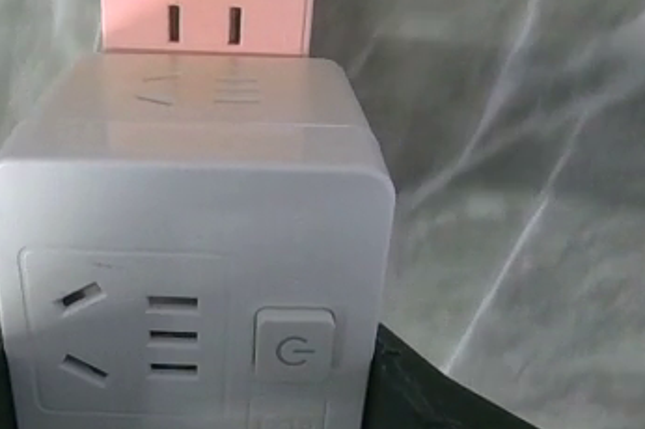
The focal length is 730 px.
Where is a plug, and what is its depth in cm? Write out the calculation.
Position in the image: (150, 13)
Endpoints: (103, 12), (310, 12)
Apparent size = 310 − 103 = 207 px
True size ≈ 4.5 cm
Depth = focal length × true size / apparent size = 730 × 4.5 / 207 = 15.9 cm
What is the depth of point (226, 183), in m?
0.100
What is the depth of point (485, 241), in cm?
18.6
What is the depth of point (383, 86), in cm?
17.7
